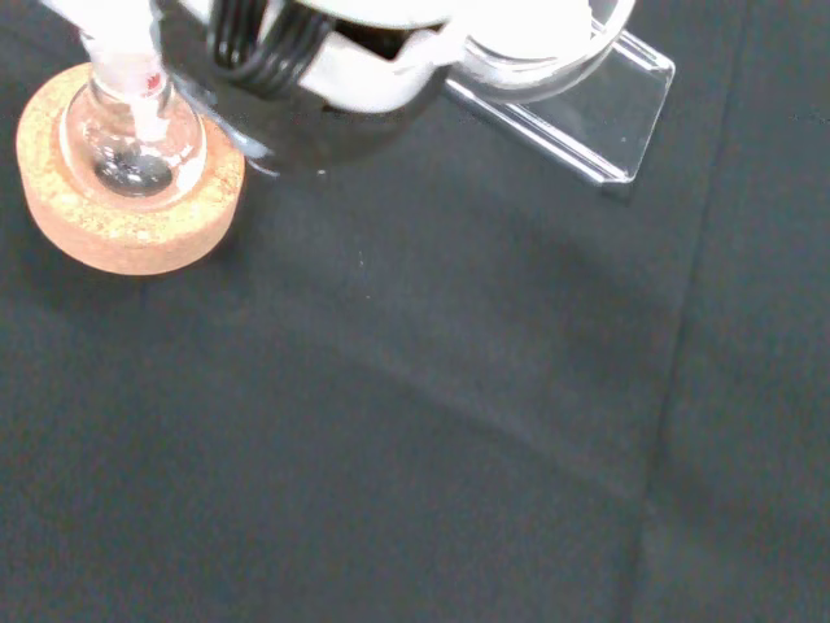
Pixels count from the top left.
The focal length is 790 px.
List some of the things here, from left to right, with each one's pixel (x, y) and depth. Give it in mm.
1. round cork ring stand: [112, 238], 276 mm
2. glass round-bottom flask: [127, 138], 268 mm
3. clear plastic tray: [602, 126], 415 mm

